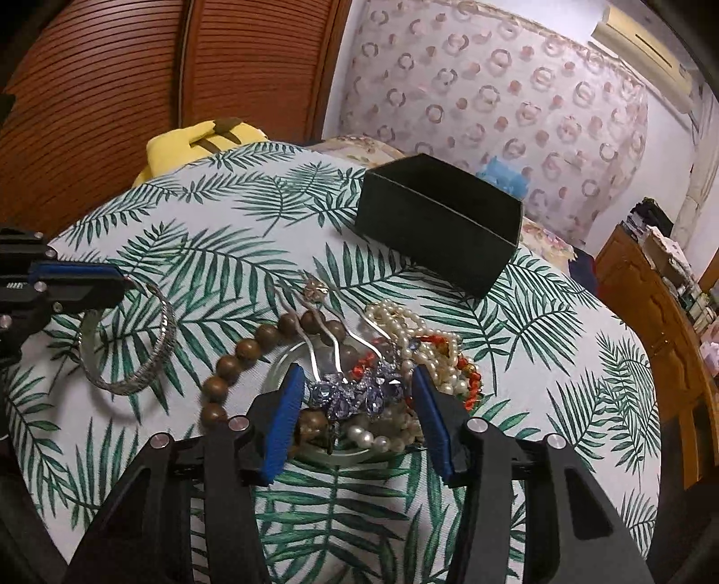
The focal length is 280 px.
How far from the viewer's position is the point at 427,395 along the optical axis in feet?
0.302

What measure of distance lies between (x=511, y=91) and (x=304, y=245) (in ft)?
6.745

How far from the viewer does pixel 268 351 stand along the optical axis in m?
0.142

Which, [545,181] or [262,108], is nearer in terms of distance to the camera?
[262,108]

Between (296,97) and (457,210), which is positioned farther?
(296,97)

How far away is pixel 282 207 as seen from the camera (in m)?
0.246

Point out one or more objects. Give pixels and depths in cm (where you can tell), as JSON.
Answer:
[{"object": "wooden bead bracelet", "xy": [234, 364]}, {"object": "silver hair comb", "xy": [355, 395], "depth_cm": 11.4}, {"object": "pearl necklace", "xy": [405, 324]}, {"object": "bangle", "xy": [157, 360]}]

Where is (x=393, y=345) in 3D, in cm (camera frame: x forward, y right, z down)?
(13.8, 1.8, 2.1)

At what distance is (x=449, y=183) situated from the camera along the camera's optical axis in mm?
275

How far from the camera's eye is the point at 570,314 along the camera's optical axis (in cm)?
22.9

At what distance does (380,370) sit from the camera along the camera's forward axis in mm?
124

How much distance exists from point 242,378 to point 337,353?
0.170 feet

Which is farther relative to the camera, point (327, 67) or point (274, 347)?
point (327, 67)

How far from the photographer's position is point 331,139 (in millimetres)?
1220

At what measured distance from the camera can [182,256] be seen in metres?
0.179

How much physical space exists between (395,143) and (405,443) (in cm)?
222.2

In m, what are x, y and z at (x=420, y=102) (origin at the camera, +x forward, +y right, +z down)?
(1.599, 0.454, -1.466)

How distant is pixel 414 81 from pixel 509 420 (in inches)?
86.33
